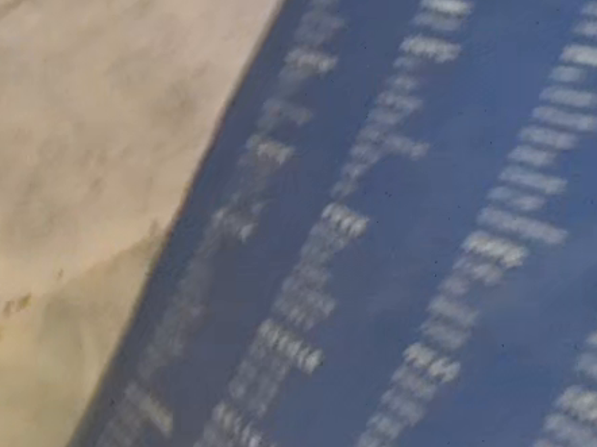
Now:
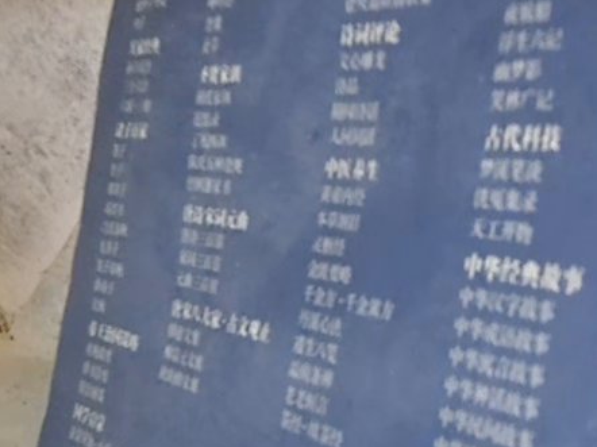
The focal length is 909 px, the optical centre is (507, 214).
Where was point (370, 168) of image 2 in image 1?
moved
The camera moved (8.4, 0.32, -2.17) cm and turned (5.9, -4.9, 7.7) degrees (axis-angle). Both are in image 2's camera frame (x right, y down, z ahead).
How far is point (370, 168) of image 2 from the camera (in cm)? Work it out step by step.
In image 1: it moved, so can't triangulate
Depth by eye ≈ 12.7 cm
